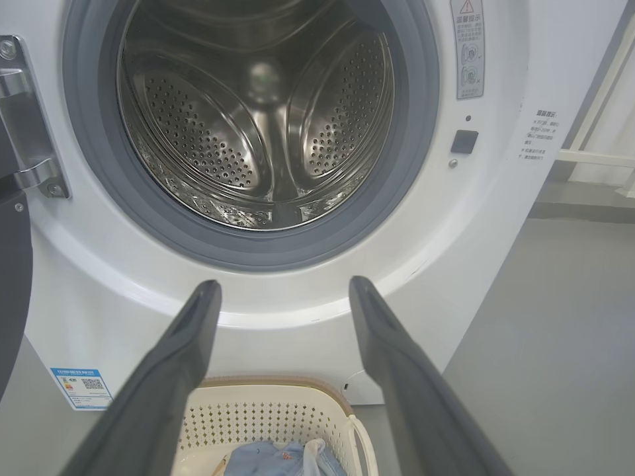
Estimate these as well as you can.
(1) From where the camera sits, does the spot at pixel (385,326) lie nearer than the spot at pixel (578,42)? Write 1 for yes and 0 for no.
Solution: 1
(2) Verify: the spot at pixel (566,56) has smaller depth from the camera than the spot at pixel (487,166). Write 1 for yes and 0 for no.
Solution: 1
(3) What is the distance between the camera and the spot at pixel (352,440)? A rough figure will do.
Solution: About 393 mm.
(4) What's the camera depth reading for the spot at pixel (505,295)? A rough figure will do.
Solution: Close to 852 mm.
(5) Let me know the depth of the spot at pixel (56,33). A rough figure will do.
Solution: 218 mm or so.
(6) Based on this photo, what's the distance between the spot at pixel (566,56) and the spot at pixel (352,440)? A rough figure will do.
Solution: Best guess: 443 mm.
